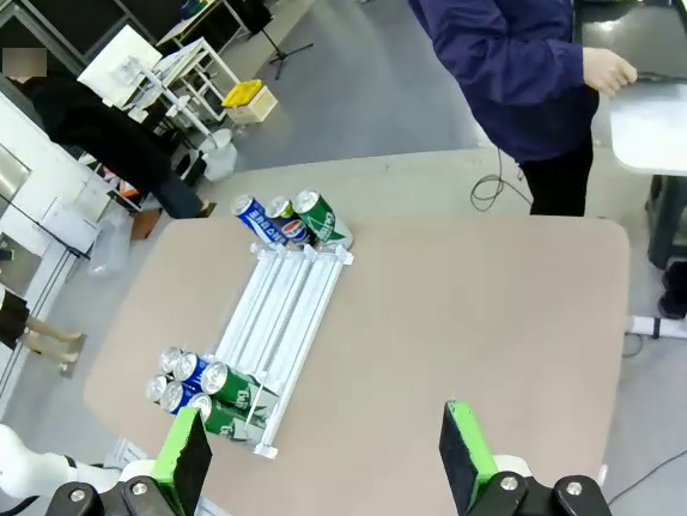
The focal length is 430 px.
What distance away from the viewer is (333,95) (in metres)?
3.037

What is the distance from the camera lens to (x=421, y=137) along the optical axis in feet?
7.539

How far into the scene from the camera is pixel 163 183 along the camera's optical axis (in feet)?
8.557

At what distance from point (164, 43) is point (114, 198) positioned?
5.642 ft

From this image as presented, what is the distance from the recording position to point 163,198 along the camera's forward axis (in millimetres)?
2704

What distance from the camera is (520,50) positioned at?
0.625 metres

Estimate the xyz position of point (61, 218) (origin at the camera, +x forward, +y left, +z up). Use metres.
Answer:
(3.545, 2.674, 0.404)

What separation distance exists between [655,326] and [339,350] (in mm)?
1147

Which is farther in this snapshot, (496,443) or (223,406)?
(223,406)

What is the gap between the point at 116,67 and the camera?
264.5cm

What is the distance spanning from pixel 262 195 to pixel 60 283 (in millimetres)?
2693

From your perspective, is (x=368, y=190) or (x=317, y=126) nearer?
(x=368, y=190)

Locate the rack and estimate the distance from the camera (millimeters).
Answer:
[291, 319], 779 millimeters

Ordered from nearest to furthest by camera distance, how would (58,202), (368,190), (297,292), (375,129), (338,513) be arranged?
1. (338,513)
2. (297,292)
3. (368,190)
4. (375,129)
5. (58,202)

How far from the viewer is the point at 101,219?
3.958 m

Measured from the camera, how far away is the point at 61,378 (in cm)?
295.2

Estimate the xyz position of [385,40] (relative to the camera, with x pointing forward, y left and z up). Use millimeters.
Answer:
(3161, -341, 1728)

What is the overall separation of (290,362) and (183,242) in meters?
0.586
